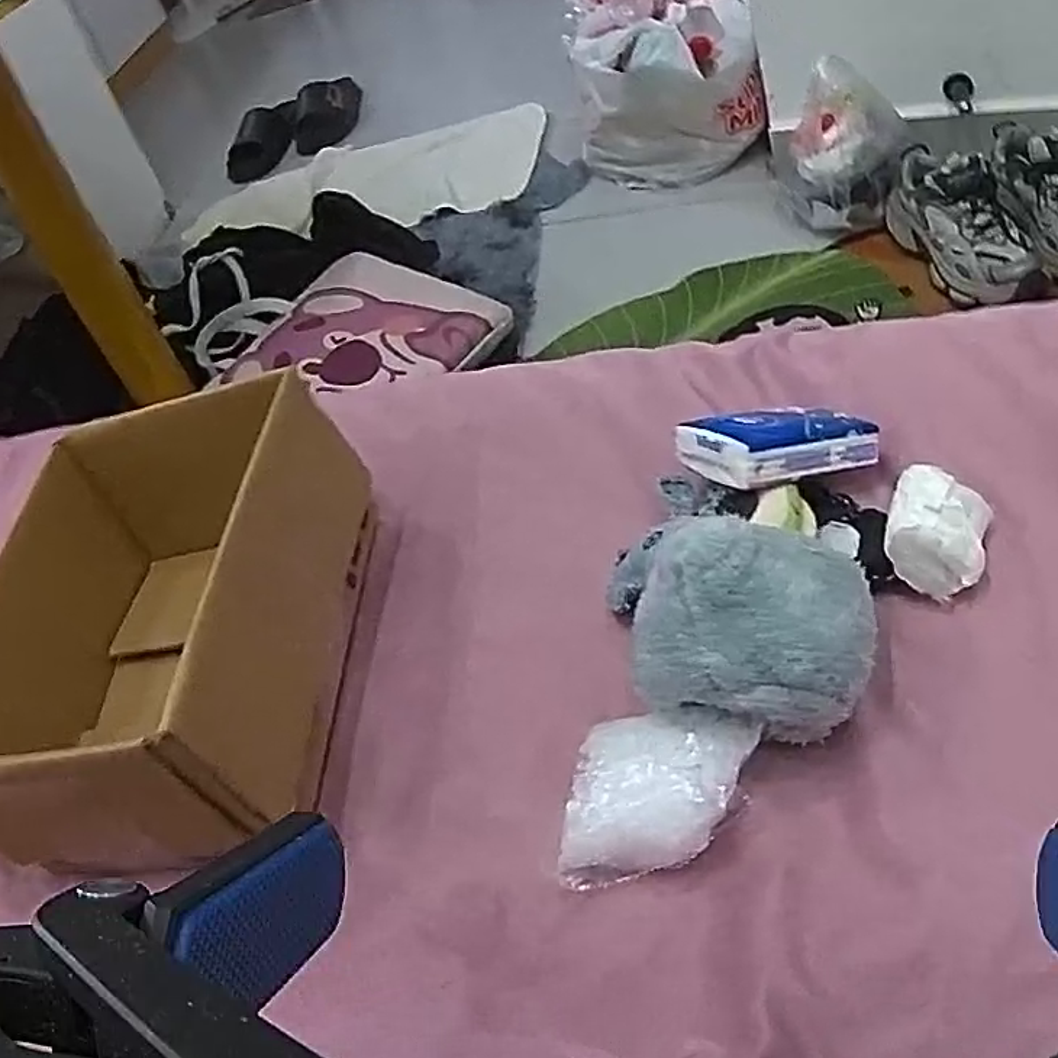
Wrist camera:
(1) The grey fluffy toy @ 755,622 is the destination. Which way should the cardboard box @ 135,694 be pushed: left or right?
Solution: right
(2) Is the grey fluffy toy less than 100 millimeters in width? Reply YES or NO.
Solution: YES
